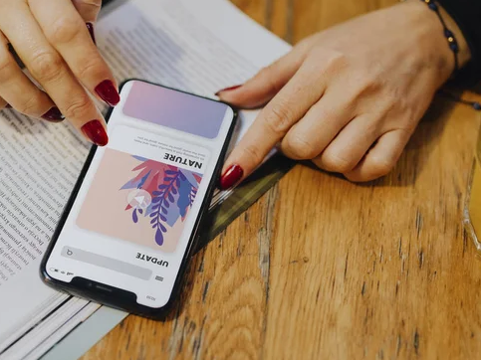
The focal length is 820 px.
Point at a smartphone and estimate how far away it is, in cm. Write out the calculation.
Location: (141, 201)
Edges: (94, 300), (189, 93)
Apparent size = sqrt((189 - 94)**2 + (300 - 93)**2) = 228 px
Actual size ~ 12.8 cm
Depth = focal length * actual size / apparent size = 820 * 12.8 / 228 = 46.0 cm
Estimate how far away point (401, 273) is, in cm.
45.7
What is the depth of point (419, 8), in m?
0.520
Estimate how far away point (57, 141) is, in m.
0.494
